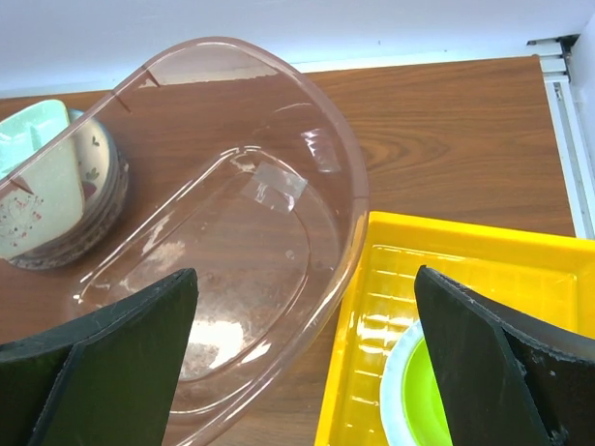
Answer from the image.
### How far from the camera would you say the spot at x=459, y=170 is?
roughly 464 millimeters

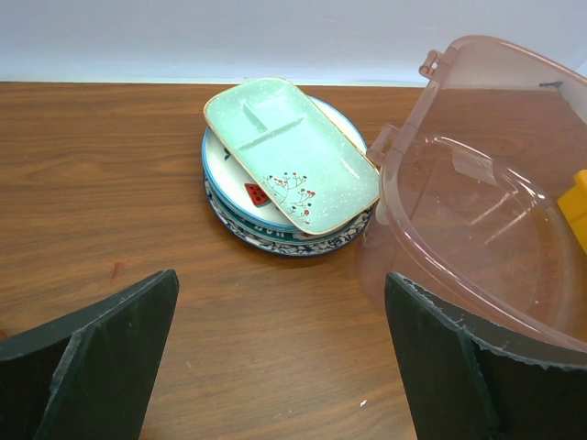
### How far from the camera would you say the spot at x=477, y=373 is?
roughly 74 millimeters

